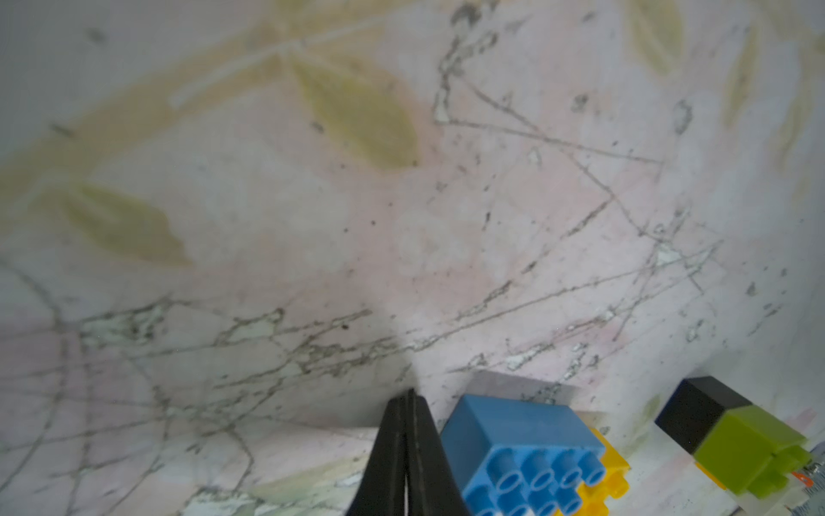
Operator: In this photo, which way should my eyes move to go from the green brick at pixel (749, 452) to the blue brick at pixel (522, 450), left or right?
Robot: left
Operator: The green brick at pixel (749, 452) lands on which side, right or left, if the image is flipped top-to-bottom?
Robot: right
